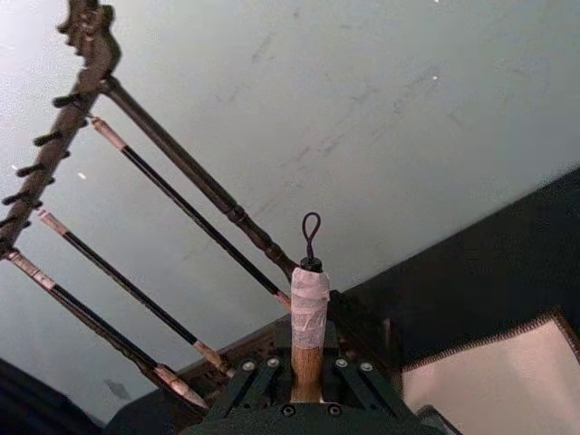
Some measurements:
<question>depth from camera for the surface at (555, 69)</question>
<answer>11.9 inches</answer>
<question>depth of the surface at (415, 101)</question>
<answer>13.5 inches</answer>
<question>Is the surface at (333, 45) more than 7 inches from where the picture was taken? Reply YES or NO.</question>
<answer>YES</answer>
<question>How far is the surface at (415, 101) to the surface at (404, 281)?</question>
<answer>7.6 inches</answer>
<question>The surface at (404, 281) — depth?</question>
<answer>15.8 inches</answer>
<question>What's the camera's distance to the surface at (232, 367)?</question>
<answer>13.8 inches</answer>
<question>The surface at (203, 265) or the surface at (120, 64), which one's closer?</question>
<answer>the surface at (120, 64)</answer>
